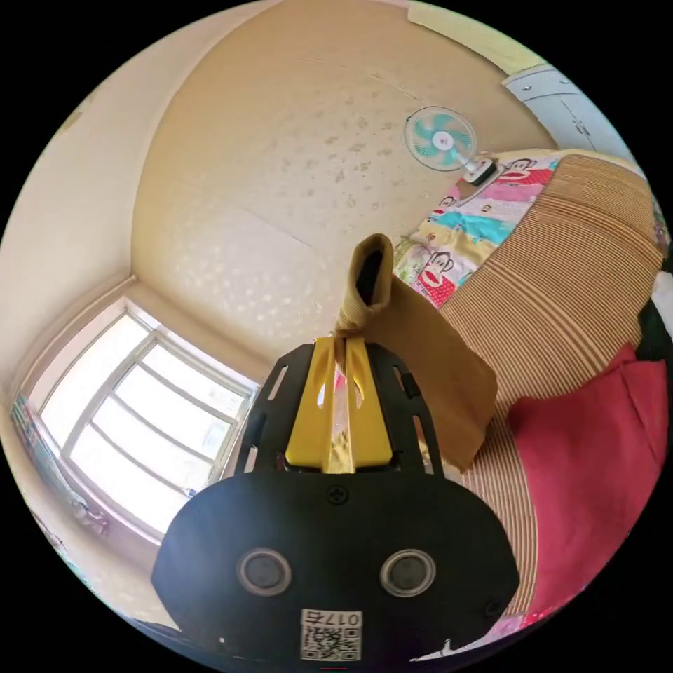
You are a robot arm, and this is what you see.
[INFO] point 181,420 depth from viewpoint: 5.0 ft
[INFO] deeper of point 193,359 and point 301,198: Point 193,359
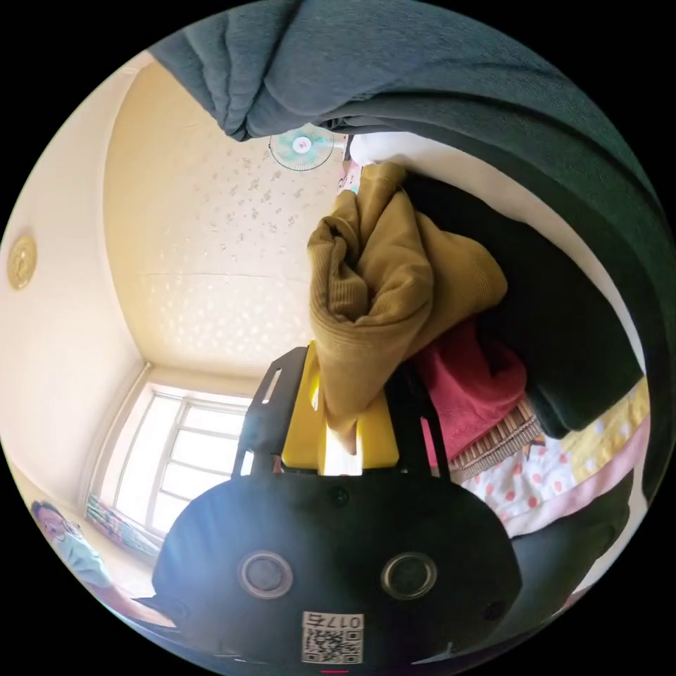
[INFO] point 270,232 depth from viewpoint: 5.1 ft
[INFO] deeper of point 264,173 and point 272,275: Point 272,275
